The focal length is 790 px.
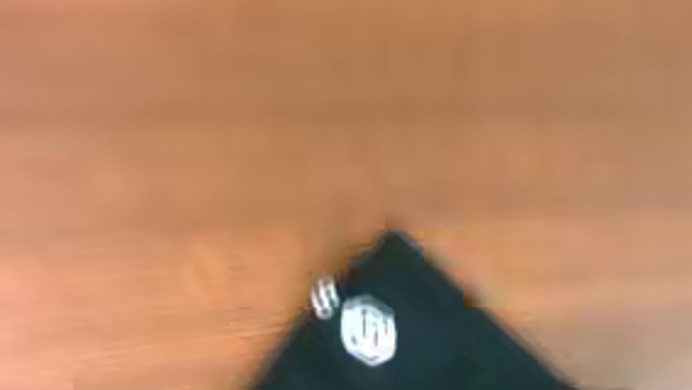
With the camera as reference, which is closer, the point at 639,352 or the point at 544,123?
the point at 639,352

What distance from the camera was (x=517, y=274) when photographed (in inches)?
11.41

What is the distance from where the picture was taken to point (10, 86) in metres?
0.28

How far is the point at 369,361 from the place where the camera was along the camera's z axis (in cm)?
26.4

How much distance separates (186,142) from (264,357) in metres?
0.08

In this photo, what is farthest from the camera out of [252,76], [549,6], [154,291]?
[549,6]

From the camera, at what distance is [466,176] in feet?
0.99

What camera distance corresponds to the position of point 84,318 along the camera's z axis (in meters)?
0.26

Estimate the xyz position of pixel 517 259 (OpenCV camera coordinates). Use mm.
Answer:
(65, 24, 292)

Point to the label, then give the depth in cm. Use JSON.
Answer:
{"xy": [369, 335], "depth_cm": 26.7}

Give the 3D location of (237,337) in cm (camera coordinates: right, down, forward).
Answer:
(-3.4, 4.7, 26.1)

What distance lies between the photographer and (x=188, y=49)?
30.0cm

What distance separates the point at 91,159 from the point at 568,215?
173 mm

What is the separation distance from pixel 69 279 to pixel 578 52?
22.0cm

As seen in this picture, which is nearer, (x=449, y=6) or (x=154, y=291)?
(x=154, y=291)

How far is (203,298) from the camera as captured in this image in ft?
0.87

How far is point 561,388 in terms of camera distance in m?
0.27

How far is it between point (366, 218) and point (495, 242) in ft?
0.16
